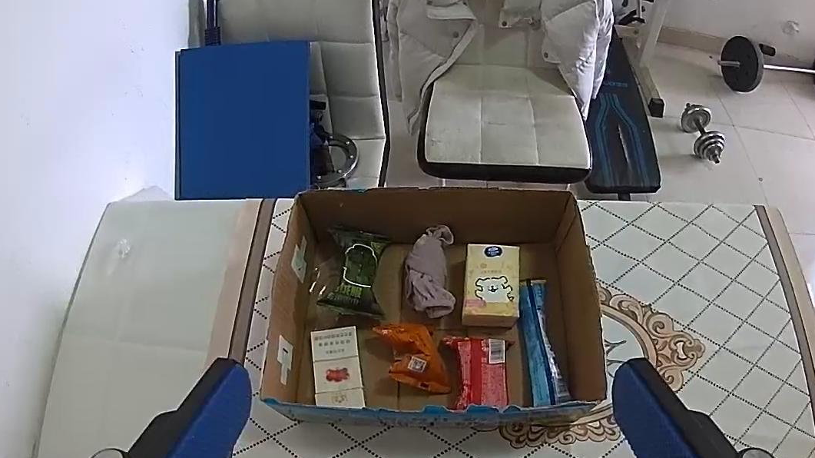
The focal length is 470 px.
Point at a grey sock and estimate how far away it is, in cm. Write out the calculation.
Position in the image: (430, 273)
Edge pixels: (428, 228), (431, 318)
Span in pixels = sqrt((431 - 428)^2 + (318 - 228)^2) = 90 px
True span ≈ 11.4 cm
Depth = focal length * true span / span in pixels = 470 * 11.4 / 90 = 59.5 cm
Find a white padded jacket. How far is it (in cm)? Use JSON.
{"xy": [509, 15], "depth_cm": 117.7}
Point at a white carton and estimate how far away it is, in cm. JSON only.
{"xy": [338, 367], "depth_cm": 52.2}
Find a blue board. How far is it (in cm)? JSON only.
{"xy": [242, 120], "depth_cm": 93.7}
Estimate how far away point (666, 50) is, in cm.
212.5
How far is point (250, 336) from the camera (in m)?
0.565
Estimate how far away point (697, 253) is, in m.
0.626
